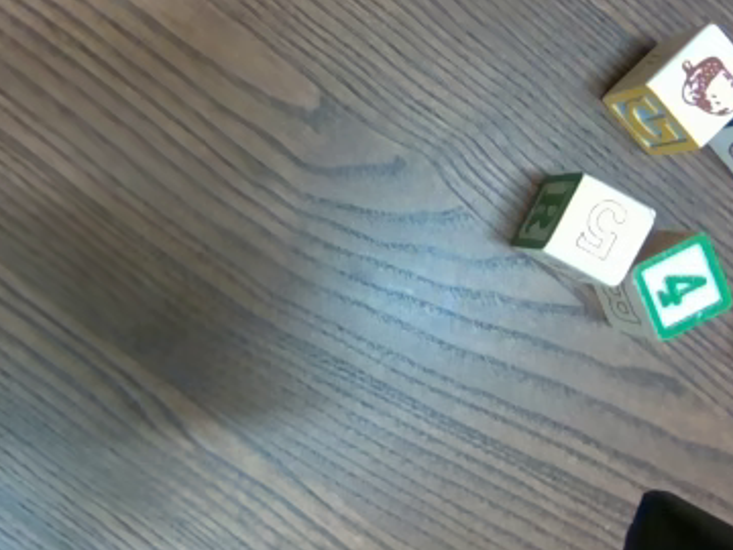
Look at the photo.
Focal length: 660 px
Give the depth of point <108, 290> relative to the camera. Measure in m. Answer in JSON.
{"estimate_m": 0.237}

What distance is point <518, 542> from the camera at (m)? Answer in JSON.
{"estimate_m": 0.277}

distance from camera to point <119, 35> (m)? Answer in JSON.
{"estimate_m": 0.231}

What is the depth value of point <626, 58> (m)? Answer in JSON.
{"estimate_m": 0.269}

